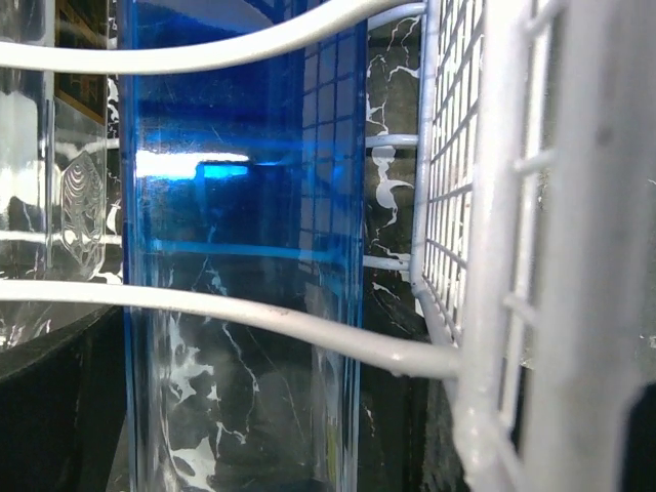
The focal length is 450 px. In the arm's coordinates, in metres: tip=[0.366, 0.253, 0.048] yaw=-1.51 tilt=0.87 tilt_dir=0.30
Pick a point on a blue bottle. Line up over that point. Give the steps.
Blue bottle: pixel (243, 135)
Spot straight below the gripper: (257, 301)
Offset right in the picture ≈ -0.004 m
Offset up in the picture ≈ 0.055 m
Picture right, in the arm's axes = (cos(yaw), sin(yaw)) = (cos(-1.51), sin(-1.51)) = (0.061, -0.998)
Picture up, in the arm's axes = (-sin(yaw), cos(yaw)) = (0.998, 0.061)
Move = offset right × picture right + offset up × picture up = -0.004 × (0.061, -0.998) + 0.055 × (0.998, 0.061) = (0.055, 0.007) m
New position = tip + move = (0.366, 0.253) + (0.055, 0.007) = (0.421, 0.260) m
Distance to move = √(0.055² + 0.007²) = 0.055 m
Lined up to begin with (within 0.02 m)? 0.055 ≥ 0.02, so no
